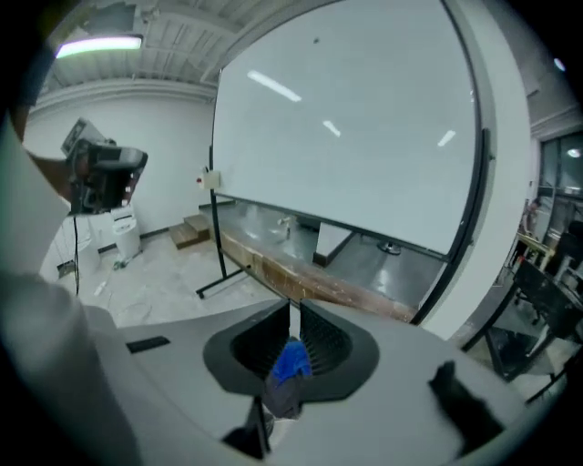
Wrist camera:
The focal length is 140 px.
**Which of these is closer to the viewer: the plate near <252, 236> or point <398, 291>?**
No plate visible.

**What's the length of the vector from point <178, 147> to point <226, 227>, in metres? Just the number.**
1.80

